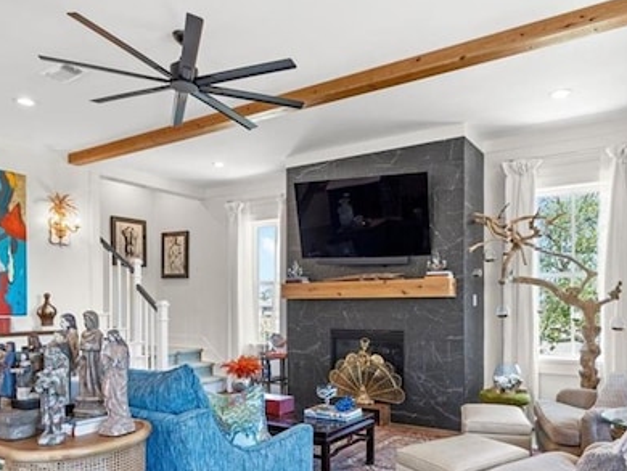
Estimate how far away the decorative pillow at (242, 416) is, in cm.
246.9
